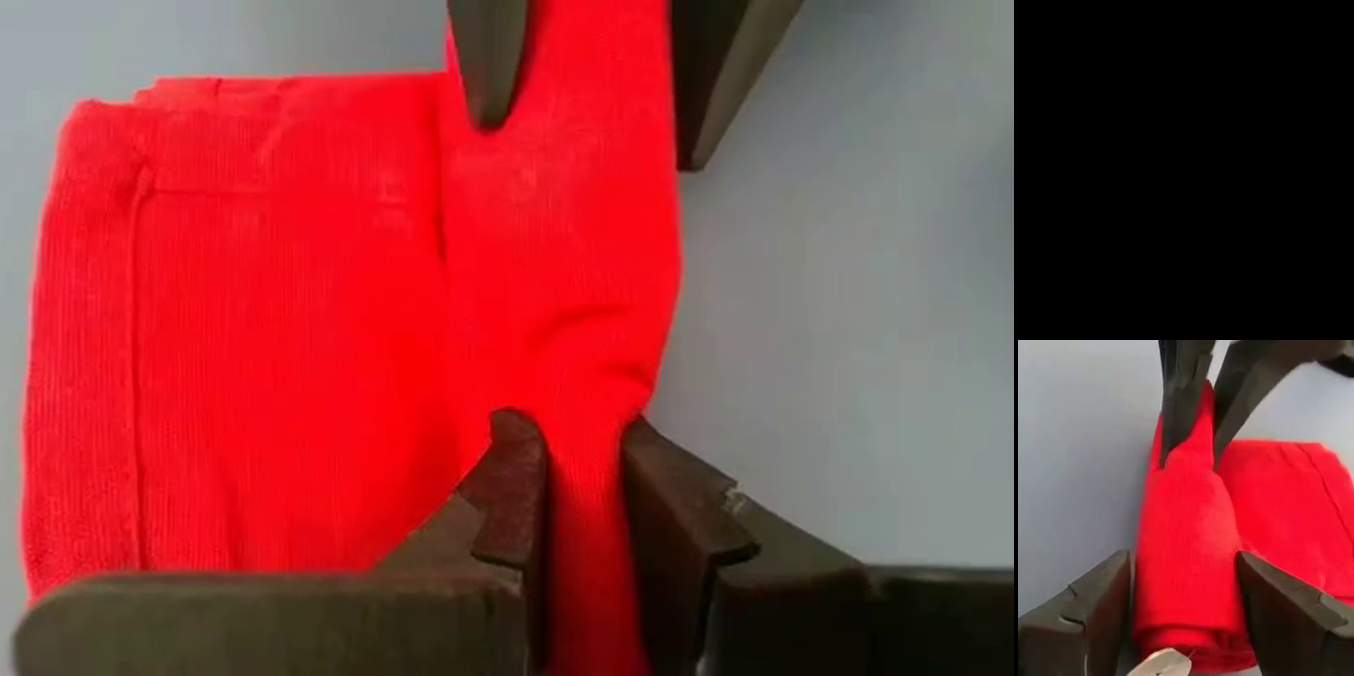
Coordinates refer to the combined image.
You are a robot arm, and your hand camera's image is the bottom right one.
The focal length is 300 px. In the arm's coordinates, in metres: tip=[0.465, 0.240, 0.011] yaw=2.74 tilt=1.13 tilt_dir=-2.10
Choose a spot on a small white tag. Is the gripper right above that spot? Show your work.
Small white tag: pixel (1160, 663)
Spot straight below the gripper: (1184, 559)
Gap right in the image: about -0.010 m
Gap up in the image: about -0.036 m
Image right, in the arm's axes = (cos(yaw), sin(yaw)) = (cos(2.74), sin(2.74)) = (-0.920, 0.391)
Image up, in the arm's axes = (-sin(yaw), cos(yaw)) = (-0.391, -0.920)
Move = gap right * image right + gap up * image up = -0.010 * (-0.920, 0.391) + (-0.036) * (-0.391, -0.920) = (0.023, 0.029) m
New position = tip + move = (0.465, 0.240) + (0.023, 0.029) = (0.488, 0.269) m
Length of the move = sqrt(0.023^2 + 0.029^2) = 0.037 m
Lined up (within 0.02 m)? 0.037 >= 0.02, so no
